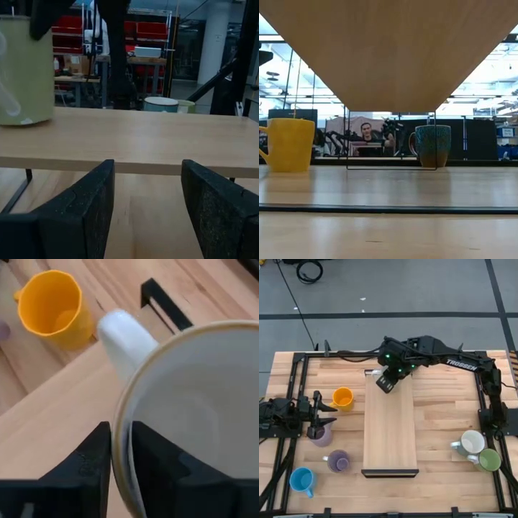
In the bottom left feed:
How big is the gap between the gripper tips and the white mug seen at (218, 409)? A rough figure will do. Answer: roughly 5 cm
